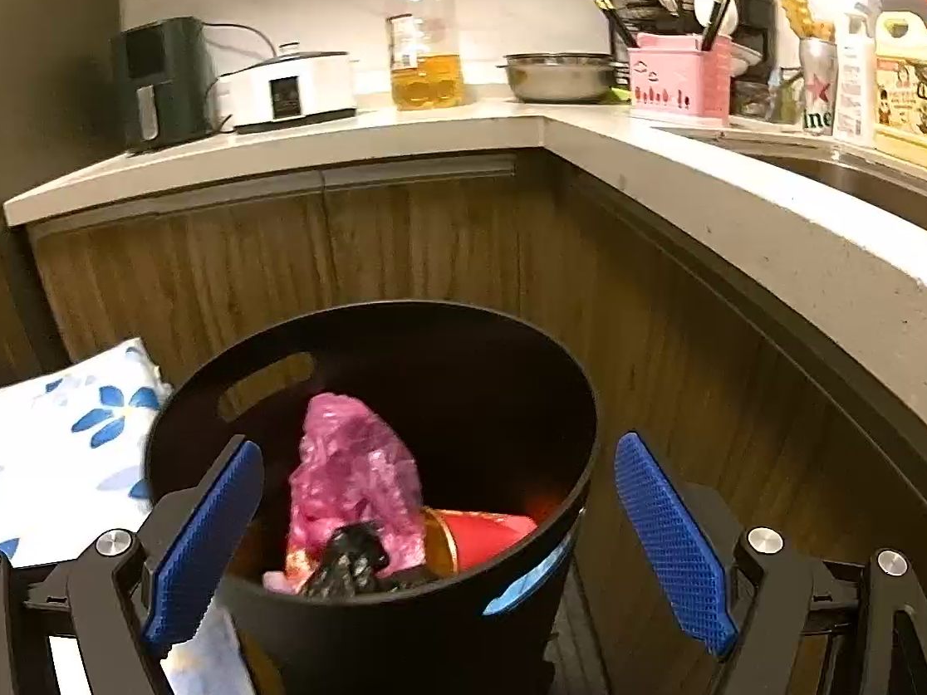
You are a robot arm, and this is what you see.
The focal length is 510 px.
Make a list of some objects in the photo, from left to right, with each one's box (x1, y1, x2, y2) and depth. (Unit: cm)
dark green air fryer: [112, 17, 220, 151]; 92.0 cm
white rice cooker: [225, 51, 356, 133]; 88.1 cm
pink plastic bag: [264, 393, 425, 592]; 31.0 cm
metal pot: [505, 53, 616, 103]; 100.0 cm
pink utensil basket: [629, 33, 732, 126]; 60.5 cm

